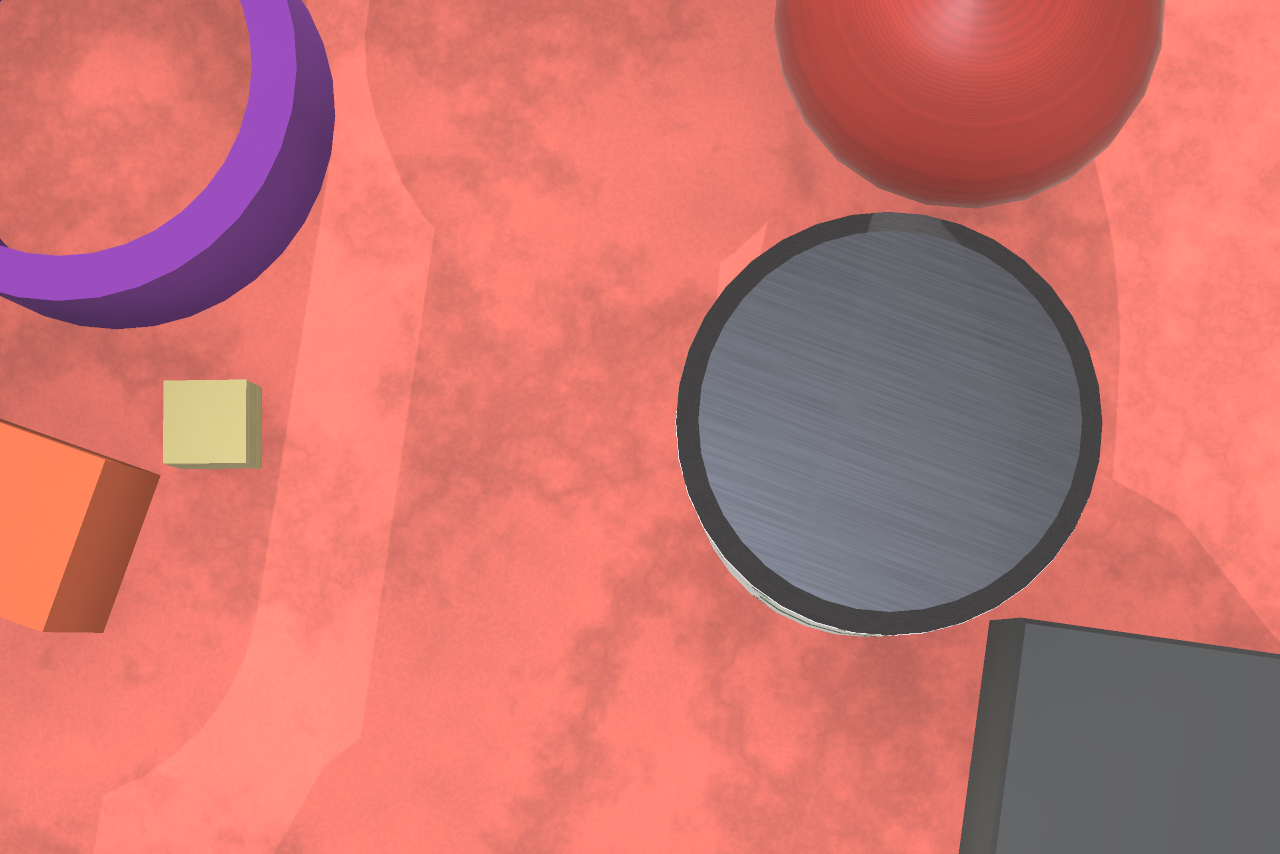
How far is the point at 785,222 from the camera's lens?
1.852ft

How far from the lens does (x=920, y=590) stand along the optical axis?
44.7 cm

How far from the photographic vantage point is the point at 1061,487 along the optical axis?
0.45 metres

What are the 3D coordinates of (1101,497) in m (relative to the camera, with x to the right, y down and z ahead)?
(0.098, 0.015, 0.557)

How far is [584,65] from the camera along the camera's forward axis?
1.868 feet

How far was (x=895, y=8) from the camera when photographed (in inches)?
19.56

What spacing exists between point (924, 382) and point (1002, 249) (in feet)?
0.09

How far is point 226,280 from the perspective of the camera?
553 mm

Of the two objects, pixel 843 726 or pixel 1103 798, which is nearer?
pixel 1103 798

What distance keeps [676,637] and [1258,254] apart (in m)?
0.15

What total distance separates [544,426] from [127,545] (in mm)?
93

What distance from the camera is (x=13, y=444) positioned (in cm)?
51.9

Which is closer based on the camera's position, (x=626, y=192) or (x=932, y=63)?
(x=932, y=63)

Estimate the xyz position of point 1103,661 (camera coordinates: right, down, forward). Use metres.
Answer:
(0.086, 0.044, 0.486)

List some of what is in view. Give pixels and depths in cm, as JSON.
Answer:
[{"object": "block", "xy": [212, 424], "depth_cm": 54.9}]

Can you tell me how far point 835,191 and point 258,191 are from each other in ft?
0.41

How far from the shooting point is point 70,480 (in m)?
0.52

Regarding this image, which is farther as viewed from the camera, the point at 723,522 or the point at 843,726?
the point at 843,726
